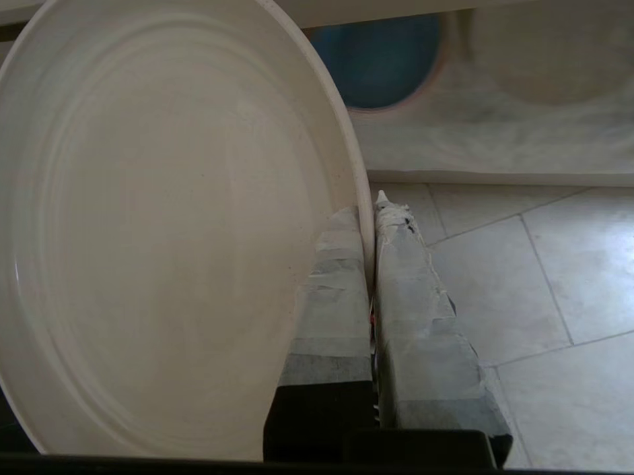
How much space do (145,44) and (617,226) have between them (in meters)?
1.05

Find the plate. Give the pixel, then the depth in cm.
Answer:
[159,231], 18.9 cm

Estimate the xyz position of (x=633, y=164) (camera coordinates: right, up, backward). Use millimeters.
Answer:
(481, 111, -622)

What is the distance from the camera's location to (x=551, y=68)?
1.872 ft

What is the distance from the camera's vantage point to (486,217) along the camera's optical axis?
103.2cm

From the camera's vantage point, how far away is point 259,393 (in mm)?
172

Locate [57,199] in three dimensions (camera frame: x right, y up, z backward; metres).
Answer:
(-0.118, 0.017, -0.198)

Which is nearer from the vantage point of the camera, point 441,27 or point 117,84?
point 117,84

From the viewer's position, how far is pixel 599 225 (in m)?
0.93

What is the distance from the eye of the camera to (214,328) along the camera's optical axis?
18.3 centimetres

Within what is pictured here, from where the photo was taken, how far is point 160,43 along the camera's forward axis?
0.17m

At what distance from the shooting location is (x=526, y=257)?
3.254 feet

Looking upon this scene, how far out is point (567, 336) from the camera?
945 millimetres

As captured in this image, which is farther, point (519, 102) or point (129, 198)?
point (519, 102)

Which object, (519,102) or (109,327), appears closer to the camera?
(109,327)

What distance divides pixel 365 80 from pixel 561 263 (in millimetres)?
651

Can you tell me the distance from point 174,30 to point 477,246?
98.9 cm

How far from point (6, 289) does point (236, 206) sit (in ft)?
0.37
